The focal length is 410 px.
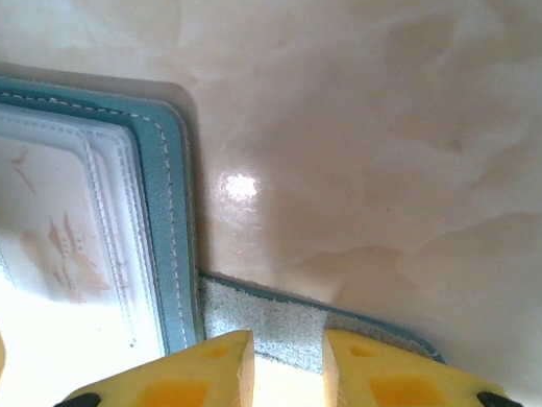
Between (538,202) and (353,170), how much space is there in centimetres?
2.9

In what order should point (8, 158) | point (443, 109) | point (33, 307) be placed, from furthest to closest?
1. point (33, 307)
2. point (8, 158)
3. point (443, 109)

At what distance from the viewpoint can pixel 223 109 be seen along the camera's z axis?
0.074 metres

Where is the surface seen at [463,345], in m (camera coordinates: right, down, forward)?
(0.039, 0.029, 0.081)

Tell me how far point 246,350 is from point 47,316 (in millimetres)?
70

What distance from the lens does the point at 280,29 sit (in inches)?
2.50

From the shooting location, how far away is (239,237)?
88 millimetres

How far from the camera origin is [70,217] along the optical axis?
0.311 ft

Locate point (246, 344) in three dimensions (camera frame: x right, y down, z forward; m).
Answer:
(-0.005, 0.028, 0.083)

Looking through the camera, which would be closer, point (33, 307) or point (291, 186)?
point (291, 186)

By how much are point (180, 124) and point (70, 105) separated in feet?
0.080

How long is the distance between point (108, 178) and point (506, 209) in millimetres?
75

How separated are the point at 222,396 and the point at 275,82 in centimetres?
5.1

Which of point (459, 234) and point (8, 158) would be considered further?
point (8, 158)

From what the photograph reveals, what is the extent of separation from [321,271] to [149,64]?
0.052m

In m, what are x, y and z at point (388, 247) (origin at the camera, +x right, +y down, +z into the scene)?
(0.022, 0.008, 0.076)

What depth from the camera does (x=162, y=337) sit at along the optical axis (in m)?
0.106

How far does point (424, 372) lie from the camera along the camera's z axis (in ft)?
0.227

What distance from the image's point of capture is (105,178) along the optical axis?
85mm

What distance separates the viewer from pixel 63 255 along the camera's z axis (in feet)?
0.336

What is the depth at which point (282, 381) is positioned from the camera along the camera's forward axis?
0.353 feet

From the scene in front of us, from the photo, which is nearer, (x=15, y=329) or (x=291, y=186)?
(x=291, y=186)

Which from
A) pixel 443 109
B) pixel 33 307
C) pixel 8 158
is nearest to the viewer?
pixel 443 109
